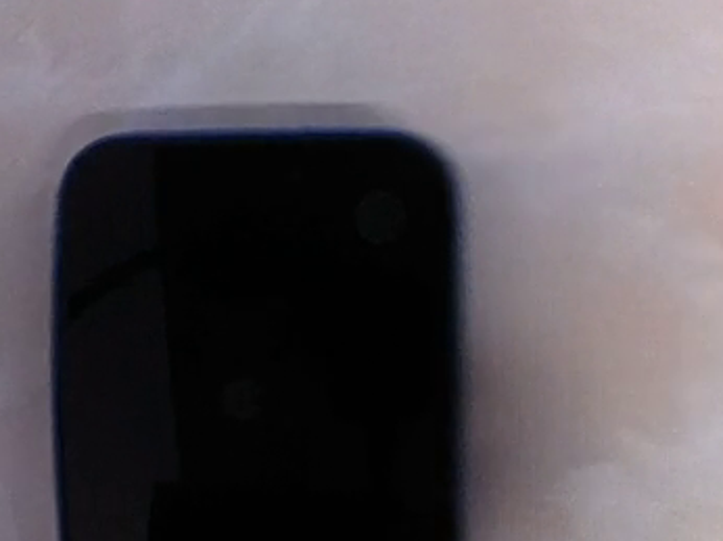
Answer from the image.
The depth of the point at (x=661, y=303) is 0.126 m.
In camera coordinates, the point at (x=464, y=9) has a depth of 0.131 m.
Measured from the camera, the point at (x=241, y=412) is 0.119 m away.
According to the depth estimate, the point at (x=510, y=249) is 0.127 m from the camera.
